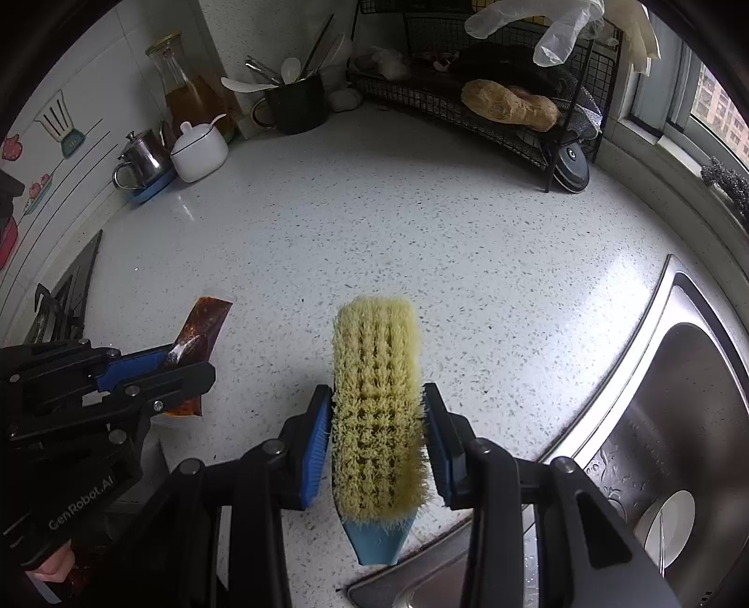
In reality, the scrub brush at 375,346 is 3 cm wide.
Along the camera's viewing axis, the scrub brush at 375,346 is 11 cm out.
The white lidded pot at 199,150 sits 30 cm from the camera.
